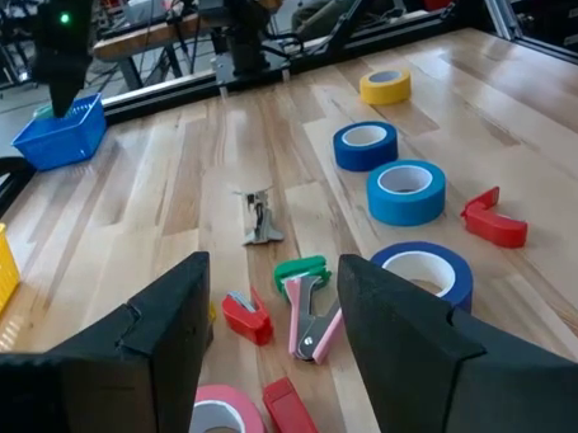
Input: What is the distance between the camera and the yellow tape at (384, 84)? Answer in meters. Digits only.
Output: 0.508
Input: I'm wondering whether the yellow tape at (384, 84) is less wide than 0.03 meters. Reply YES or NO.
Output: NO.
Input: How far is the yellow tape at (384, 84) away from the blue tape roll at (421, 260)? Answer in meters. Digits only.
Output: 0.312
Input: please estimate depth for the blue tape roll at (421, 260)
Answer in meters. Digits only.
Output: 0.266
